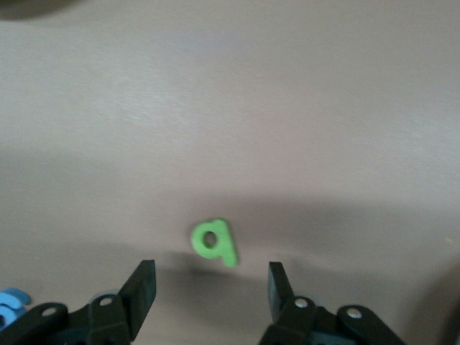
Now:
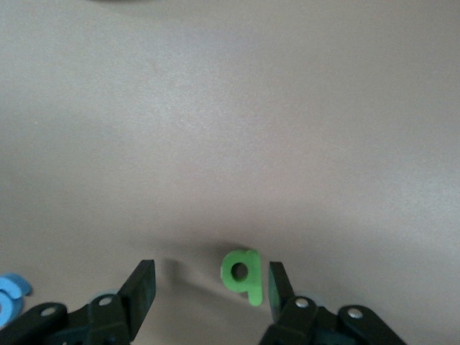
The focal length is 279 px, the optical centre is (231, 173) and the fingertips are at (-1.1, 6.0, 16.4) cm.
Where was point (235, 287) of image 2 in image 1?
[208, 253]
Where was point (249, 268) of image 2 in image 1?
[219, 235]
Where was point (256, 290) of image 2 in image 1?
[229, 253]
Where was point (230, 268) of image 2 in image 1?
[200, 237]
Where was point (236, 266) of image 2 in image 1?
[206, 235]
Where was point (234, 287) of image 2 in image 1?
[207, 253]
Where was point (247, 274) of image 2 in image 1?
[218, 241]
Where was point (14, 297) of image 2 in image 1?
[14, 308]
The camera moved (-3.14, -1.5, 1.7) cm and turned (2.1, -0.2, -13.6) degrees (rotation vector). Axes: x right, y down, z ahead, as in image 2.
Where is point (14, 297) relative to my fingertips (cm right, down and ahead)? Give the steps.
Same point in image 1: (14, 308)
Lens distortion: small
With the camera's turn undone = (14, 308) rotated by (-2.1, 0.2, 13.6) degrees = (-15, 264)
Disparity in y = 264 - 297 = -33 px
Pixels from centre = 264 - 173 = 91 px
Depth = (focal length · move down - pixels from centre · move ahead) / disparity = (279 · (-1.5) - 91 · 1.7) / (-33) = (-418.5 - 154.7) / (-33) = -573.2 / (-33) = 17.4 cm
Right of the camera ≈ -13.7 cm
Down from the camera ≈ 7.8 cm
Offset = (right, down, depth) - fingertips = (-13.7, 7.8, 17.4) - (-1.1, 6.0, 16.4) = (-12.6, 1.8, 1.0) cm
Between the fingers? no
